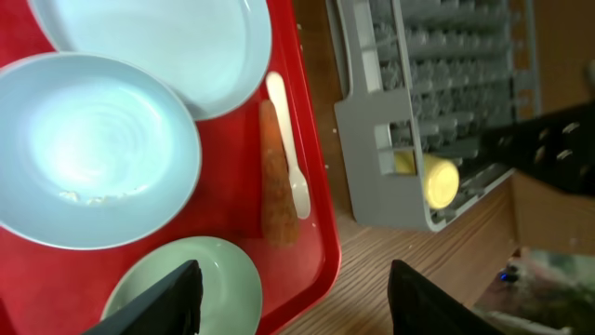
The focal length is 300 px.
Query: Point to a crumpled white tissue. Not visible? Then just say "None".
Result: None
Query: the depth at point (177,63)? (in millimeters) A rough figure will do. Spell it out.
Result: Two hundred fifty-nine millimetres.
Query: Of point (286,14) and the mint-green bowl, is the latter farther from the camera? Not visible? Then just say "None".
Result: Nope.
